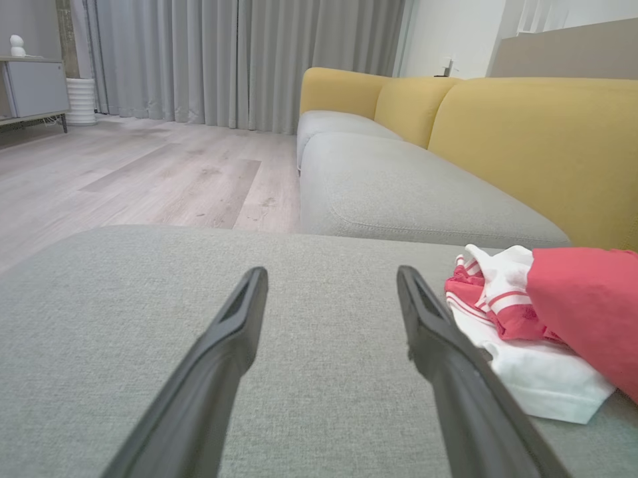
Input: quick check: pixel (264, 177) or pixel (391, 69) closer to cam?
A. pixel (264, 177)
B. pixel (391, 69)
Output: A
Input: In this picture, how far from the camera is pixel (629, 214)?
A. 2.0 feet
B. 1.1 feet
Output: A
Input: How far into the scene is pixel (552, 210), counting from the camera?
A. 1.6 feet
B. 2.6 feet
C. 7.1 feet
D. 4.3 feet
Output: B
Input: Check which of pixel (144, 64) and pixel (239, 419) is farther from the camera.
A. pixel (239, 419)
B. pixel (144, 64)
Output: B
